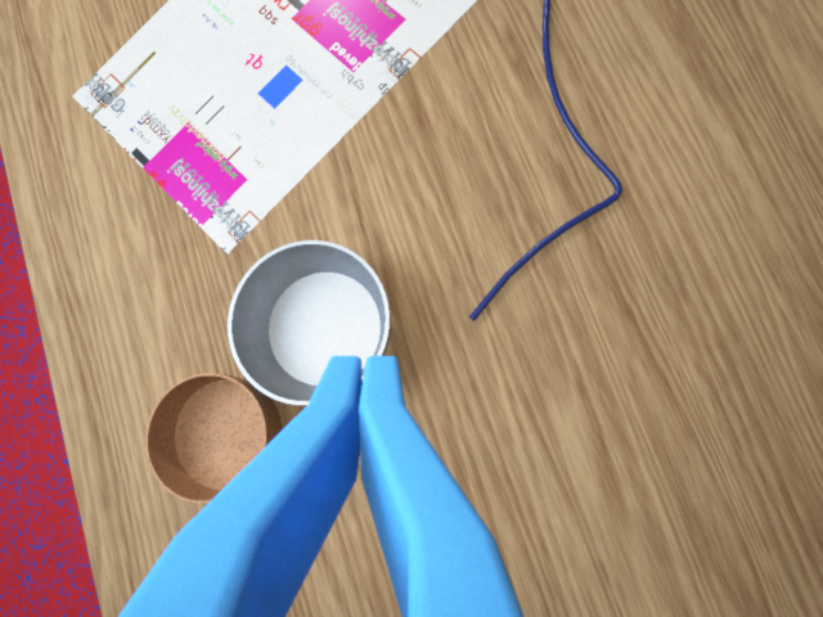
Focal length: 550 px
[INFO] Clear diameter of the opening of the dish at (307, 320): 10.9 cm
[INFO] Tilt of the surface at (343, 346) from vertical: 90°
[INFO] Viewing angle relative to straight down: 11°
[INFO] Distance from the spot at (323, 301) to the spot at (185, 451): 15.2 cm
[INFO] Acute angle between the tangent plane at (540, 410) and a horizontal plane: 0°
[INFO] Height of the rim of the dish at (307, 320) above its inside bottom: 4.1 cm
